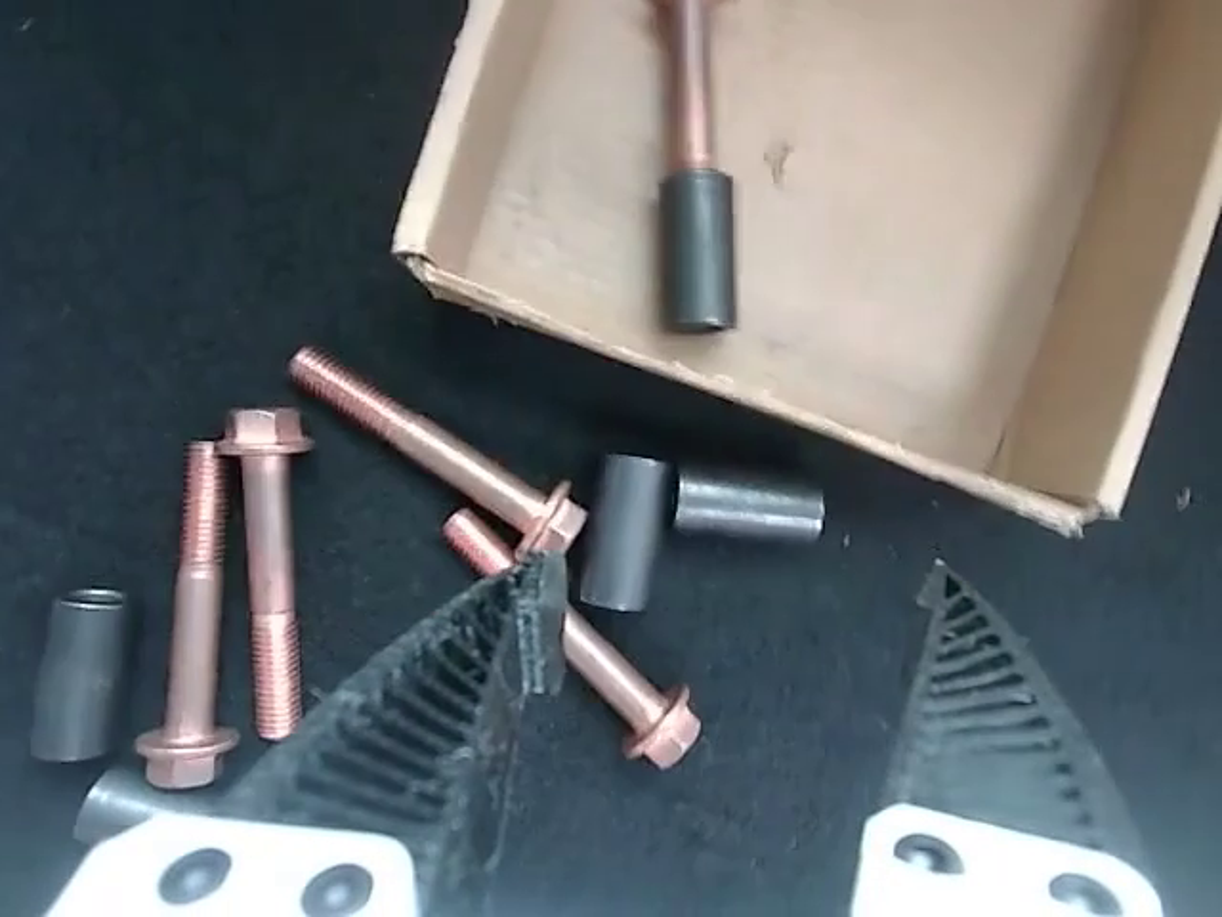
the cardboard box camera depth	21.0 cm
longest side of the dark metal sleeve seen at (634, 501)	3.5 cm
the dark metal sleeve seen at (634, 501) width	1.6 cm
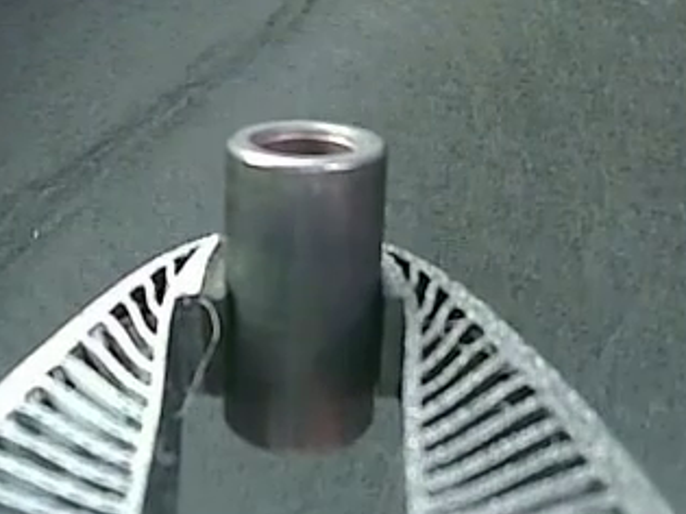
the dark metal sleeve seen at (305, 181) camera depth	11.5 cm
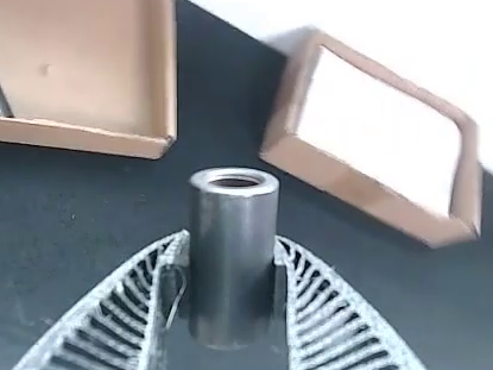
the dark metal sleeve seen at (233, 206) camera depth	11.5 cm
